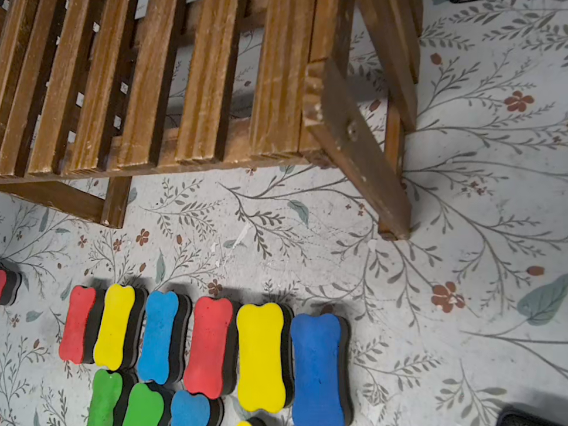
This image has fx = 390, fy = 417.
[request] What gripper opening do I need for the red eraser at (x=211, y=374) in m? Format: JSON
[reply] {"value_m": 0.038}
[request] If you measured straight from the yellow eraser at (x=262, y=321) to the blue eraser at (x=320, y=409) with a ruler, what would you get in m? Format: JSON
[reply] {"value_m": 0.071}
